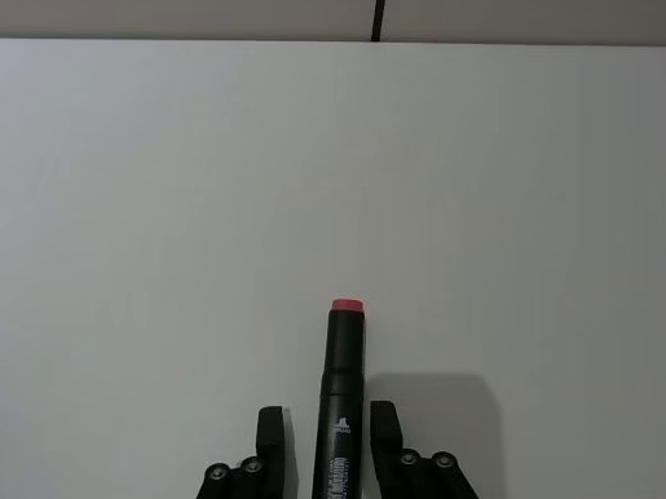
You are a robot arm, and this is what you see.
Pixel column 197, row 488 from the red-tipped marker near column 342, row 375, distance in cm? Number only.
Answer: 6.7
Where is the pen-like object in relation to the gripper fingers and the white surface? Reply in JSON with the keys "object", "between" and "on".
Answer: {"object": "marker", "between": "the two gripper fingers", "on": "white surface"}
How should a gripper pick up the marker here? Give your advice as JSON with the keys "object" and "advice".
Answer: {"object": "marker", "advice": "Close the fingers gently on both sides of the barrel, then lift it straight up."}
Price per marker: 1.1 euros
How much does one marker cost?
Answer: 1.1 euros
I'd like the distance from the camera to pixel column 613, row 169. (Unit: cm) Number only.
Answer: 23.3
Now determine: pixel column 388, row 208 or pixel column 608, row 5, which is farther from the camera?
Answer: pixel column 608, row 5
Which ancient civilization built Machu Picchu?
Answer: The Inca
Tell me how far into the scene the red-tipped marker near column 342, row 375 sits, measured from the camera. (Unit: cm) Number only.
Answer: 16.5
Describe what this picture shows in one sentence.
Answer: A black marker with a red end lies on a plain white surface between the two black fingers of a gripper.
